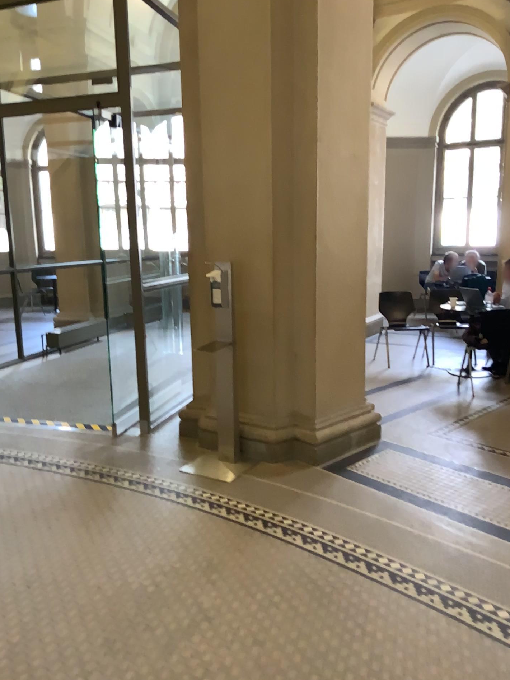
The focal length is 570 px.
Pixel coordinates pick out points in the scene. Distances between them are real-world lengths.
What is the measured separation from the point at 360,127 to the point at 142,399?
2478 millimetres

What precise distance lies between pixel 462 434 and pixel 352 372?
1.01 m

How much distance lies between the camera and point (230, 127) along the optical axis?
3.67 m

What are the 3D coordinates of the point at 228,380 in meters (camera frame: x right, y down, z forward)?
(-0.17, 0.27, 3.72)

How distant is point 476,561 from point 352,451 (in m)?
1.39

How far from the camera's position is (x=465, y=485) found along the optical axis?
3.45m

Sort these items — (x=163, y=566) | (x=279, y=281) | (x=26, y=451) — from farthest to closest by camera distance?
(x=26, y=451), (x=279, y=281), (x=163, y=566)

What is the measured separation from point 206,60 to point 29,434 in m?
2.93

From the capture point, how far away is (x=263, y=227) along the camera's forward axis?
12.0ft

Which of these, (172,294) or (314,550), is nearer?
(314,550)

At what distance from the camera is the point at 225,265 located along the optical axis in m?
3.67

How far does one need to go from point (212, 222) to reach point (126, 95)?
1.09 meters

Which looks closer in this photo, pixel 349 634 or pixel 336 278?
pixel 349 634

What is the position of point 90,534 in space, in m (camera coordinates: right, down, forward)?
(-0.85, 1.01, 2.97)

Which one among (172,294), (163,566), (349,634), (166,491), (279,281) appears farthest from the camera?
(172,294)

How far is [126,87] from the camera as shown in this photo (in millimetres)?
3969

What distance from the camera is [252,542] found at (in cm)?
285

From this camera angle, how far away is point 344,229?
3.77 metres

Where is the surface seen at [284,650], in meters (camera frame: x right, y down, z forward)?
(0.11, 1.15, 2.12)

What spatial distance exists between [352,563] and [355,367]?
65.2 inches

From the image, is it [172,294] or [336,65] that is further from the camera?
[172,294]

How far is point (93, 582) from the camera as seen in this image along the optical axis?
2.56 m

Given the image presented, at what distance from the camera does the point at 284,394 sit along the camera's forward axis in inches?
153
